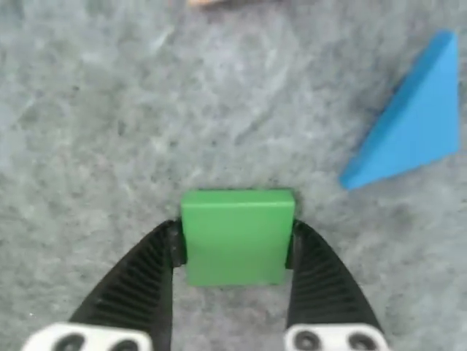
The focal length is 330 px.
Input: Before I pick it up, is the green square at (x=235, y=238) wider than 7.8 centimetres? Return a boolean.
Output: False
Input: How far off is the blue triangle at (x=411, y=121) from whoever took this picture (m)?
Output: 0.090 metres.
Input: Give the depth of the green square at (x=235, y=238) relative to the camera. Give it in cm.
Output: Somewhere near 10.7 centimetres.
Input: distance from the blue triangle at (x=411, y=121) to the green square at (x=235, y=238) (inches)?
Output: 2.5 inches
